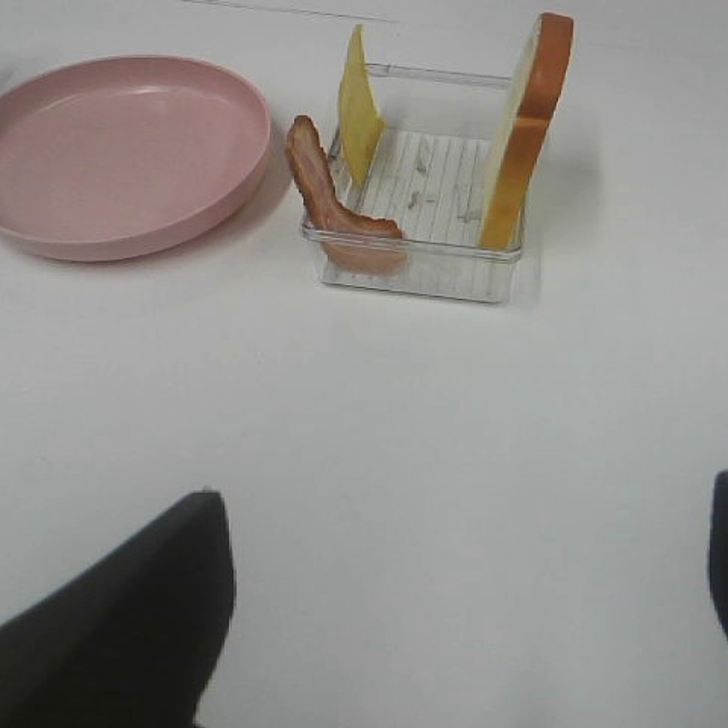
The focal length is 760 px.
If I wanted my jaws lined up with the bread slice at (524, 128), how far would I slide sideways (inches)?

1.7 inches right

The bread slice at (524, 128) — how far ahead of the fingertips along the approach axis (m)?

0.341 meters

